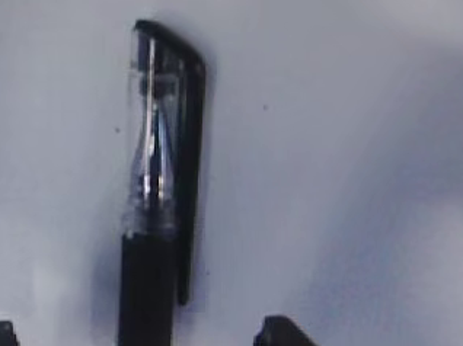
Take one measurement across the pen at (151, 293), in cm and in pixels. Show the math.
Physical size ≈ 1.3 cm
Opposite edges: (120, 292), (188, 296)
Apparent size = √((188 − 120)² + (296 − 292)²) = 68 px
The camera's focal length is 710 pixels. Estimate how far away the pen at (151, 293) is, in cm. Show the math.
Depth = focal length × physical size ÷ apparent size = 710 × 1.3 ÷ 68 = 13.6 cm
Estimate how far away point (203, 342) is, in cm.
13.9
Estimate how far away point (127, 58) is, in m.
0.129
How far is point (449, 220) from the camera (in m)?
0.127
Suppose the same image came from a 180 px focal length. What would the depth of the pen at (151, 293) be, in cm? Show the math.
Depth = focal length × physical size ÷ apparent size = 180 × 1.3 ÷ 68 = 3.4 cm
